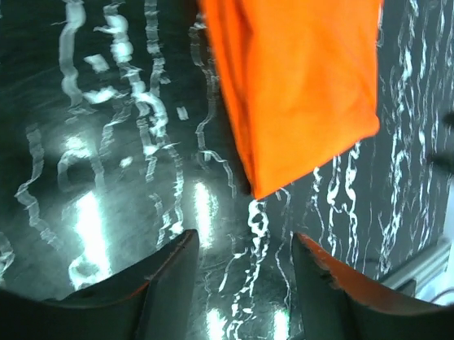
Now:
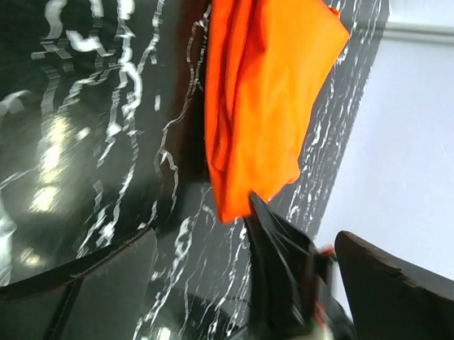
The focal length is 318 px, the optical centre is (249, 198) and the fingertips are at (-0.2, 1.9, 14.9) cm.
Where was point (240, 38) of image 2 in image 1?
[233, 28]
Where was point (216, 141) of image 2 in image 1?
[241, 129]
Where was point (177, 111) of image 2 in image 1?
[204, 113]
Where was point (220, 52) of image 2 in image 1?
[222, 44]
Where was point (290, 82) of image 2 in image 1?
[321, 39]
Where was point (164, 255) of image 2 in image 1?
[241, 238]
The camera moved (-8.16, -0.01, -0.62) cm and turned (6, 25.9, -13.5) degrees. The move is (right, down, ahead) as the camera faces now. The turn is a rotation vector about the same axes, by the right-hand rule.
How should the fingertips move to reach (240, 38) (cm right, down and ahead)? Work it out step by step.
Same point in image 1: (233, 28)
Lens distortion: small
Without the rotation = (233, 28) rotated by (-6, -25.9, 13.5) degrees = (122, 38)
Shift in x = 122 - 240 = -118 px
Pixels from centre = 122 - 249 = -127 px
Depth = (focal length * move right - pixels from centre * move ahead) / shift = (318 * (-8.16) - (-127) * (-0.62)) / (-118) = (-2594.88 - 78.74) / (-118) = -2673.62 / (-118) = 22.7 cm
Right of the camera = (x - centre x) * depth / focal length = (240 - 249) * 22.7 / 318 = -0.6 cm
Down from the camera = (y - centre y) * depth / focal length = (38 - 198) * 22.7 / 318 = -11.4 cm
Offset = (right, down, depth) - fingertips = (-0.6, -11.4, 22.7) - (-0.2, 1.9, 14.9) = (-0.4, -13.3, 7.8) cm
Between the fingers? no
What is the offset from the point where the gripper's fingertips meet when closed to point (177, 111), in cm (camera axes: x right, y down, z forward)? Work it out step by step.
Same point in image 1: (204, 113)
Lens distortion: small
Without the rotation = (204, 113) rotated by (-6, -25.9, 13.5) degrees = (63, 109)
Shift in x = 63 - 177 = -114 px
Pixels from centre = 63 - 249 = -186 px
Depth = (focal length * move right - pixels from centre * move ahead) / shift = (318 * (-8.16) - (-186) * (-0.62)) / (-114) = (-2594.88 - 115.32) / (-114) = -2710.2 / (-114) = 23.8 cm
Right of the camera = (x - centre x) * depth / focal length = (177 - 249) * 23.8 / 318 = -5.4 cm
Down from the camera = (y - centre y) * depth / focal length = (111 - 198) * 23.8 / 318 = -6.5 cm
Offset = (right, down, depth) - fingertips = (-5.4, -6.5, 23.8) - (-0.2, 1.9, 14.9) = (-5.2, -8.4, 8.9) cm
Between the fingers? no
